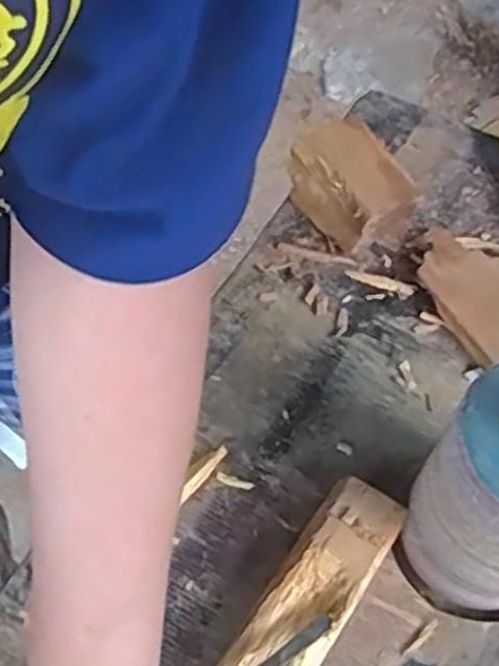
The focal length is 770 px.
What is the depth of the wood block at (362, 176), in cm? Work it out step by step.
Endpoints: (299, 134), (399, 234)
Physical size ≈ 11.9 cm
Apparent size = √((399 − 299)² + (234 − 134)²) = 141 px
Depth = focal length × physical size / apparent size = 770 × 11.9 / 141 = 65.0 cm
